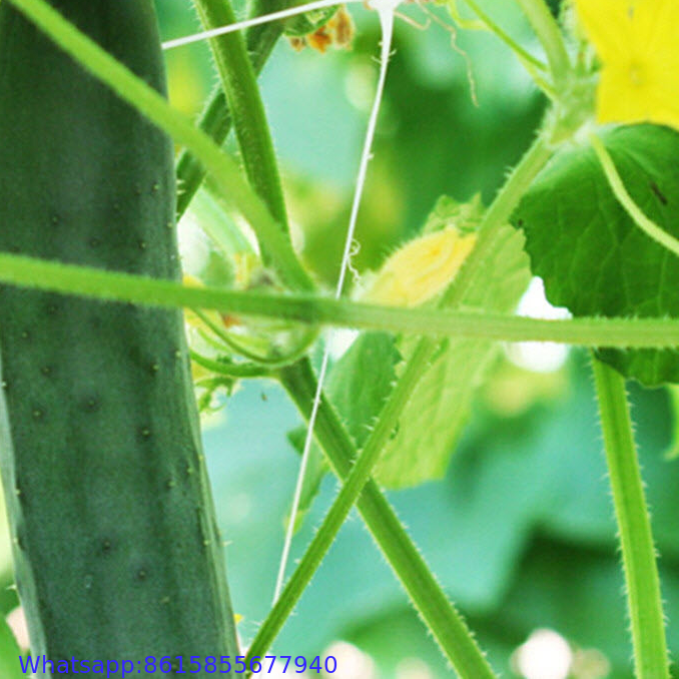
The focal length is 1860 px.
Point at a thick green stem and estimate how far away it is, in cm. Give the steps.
Location: (411, 377)
Edge pixels: (266, 633), (539, 140)
Apparent span = √((539 - 266)² + (633 - 140)²) = 564 px
Real span ≈ 15.2 cm
Depth = focal length · real span / apparent span = 1860 · 15.2 / 564 = 50.1 cm
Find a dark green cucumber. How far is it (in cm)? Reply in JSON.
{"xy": [93, 355], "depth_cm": 46.4}
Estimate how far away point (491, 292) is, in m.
0.649
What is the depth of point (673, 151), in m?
0.535
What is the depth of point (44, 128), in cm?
45.7
